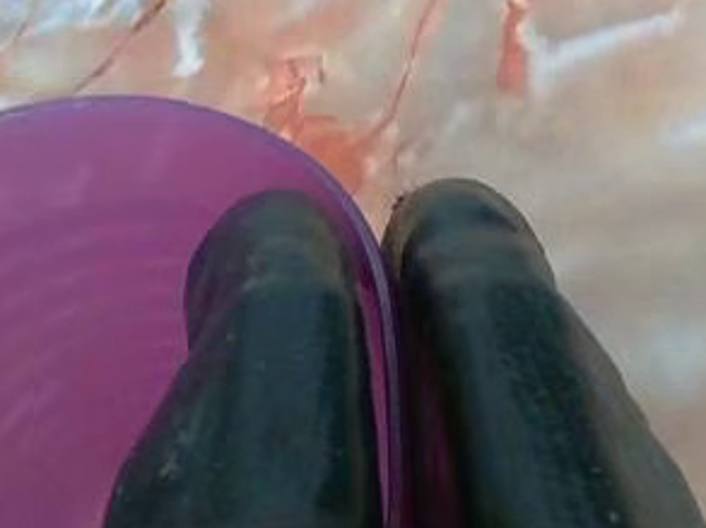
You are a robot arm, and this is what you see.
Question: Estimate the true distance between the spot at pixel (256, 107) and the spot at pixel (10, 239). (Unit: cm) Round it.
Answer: Around 12 cm.

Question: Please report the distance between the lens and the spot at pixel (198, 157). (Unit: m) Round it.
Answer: Looks like 0.11 m.

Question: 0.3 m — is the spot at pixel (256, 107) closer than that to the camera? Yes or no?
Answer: Yes

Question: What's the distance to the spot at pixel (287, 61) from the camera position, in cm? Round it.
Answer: Estimated at 24 cm.

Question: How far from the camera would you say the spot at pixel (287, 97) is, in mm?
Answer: It's about 228 mm away.

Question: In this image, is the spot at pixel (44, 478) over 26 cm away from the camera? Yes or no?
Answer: No

